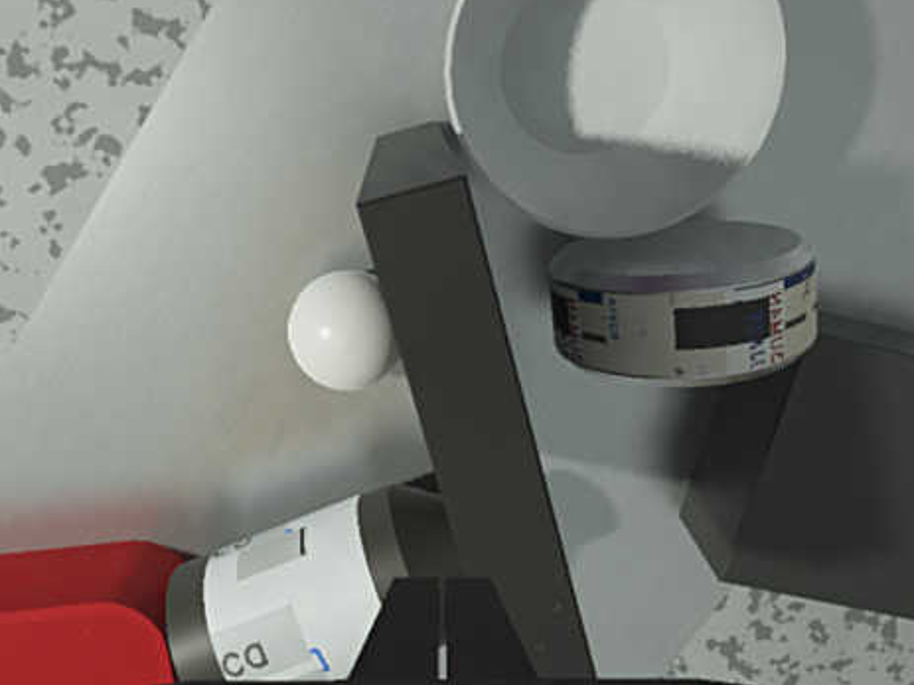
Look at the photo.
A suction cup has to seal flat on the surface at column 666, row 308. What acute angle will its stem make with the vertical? 22 degrees.
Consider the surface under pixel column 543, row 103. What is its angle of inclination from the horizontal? 0 degrees.
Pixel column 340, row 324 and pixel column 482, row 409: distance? 13 centimetres.
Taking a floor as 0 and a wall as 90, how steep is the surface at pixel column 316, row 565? 51 degrees.
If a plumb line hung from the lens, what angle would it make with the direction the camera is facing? 18 degrees.
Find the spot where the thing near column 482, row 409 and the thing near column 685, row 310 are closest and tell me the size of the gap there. 2 centimetres.
